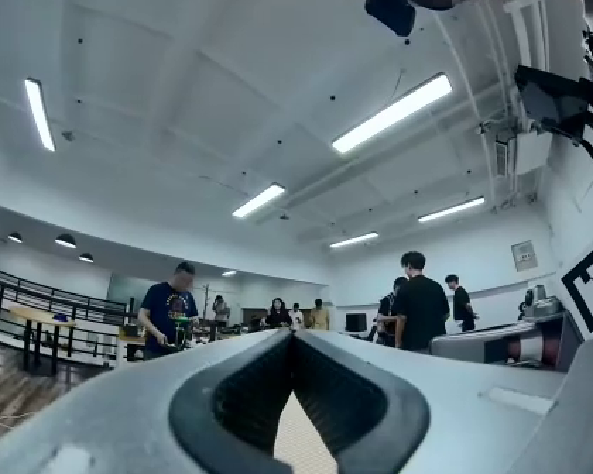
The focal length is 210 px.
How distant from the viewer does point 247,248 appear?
4.956 meters

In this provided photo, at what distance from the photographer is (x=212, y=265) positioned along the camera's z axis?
14.206ft

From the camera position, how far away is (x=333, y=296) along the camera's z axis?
20.468 ft

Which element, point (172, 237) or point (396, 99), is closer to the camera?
point (396, 99)

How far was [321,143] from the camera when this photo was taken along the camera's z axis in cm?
311.2

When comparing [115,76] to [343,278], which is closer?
[115,76]

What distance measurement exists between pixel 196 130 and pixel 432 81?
310.5cm

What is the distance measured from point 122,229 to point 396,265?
6.124 meters

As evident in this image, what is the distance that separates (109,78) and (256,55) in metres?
2.025

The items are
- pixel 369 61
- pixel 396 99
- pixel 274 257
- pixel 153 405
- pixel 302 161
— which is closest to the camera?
pixel 153 405

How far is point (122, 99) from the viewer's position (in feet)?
6.987

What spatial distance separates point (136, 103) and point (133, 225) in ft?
7.118

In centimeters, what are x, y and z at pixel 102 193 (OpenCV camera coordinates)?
(-360.9, -76.3, 304.1)

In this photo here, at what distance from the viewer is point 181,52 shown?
1745mm

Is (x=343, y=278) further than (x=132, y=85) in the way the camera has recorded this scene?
Yes

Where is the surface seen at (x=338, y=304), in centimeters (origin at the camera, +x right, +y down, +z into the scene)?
(122.6, 197.4, 608.2)

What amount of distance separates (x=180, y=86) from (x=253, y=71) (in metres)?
1.014

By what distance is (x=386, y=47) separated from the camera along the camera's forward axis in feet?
5.645

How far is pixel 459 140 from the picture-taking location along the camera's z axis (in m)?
2.645

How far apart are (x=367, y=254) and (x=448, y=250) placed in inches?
82.17

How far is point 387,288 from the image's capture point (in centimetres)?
523.5

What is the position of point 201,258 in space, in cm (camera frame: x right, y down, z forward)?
(-196.1, 46.7, 414.3)

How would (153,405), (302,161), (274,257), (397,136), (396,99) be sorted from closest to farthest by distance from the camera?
(153,405) < (396,99) < (397,136) < (302,161) < (274,257)
